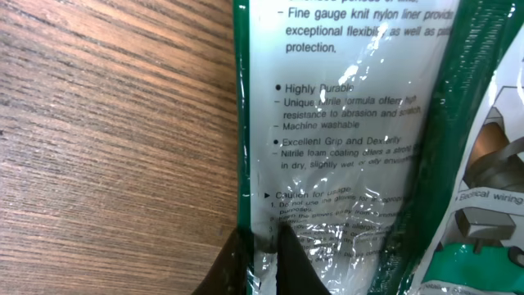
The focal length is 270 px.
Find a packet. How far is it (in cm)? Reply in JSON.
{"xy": [339, 57], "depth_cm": 7.0}
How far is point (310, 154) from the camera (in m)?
0.08
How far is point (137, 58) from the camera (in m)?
0.07
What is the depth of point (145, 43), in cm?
6.7
